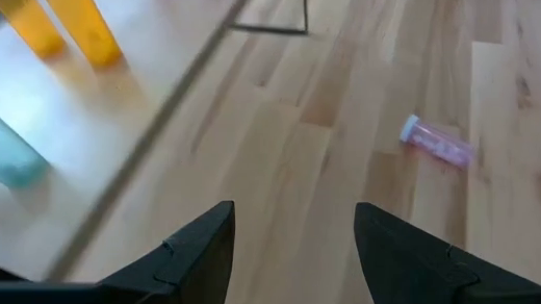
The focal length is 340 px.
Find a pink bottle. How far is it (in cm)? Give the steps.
Position in the image: (436, 142)
Edges: (404, 126), (471, 159)
Size in pixels = √((471 − 404)² + (159 − 126)²) = 75 px
Real size ≈ 6.8 cm
Distance = focal length × real size / size in pixels = 340 × 6.8 / 75 = 30.8 cm
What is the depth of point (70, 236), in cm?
15.3
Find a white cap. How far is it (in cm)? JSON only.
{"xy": [412, 119], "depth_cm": 32.2}
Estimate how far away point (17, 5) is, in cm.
21.3
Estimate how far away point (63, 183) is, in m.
0.17
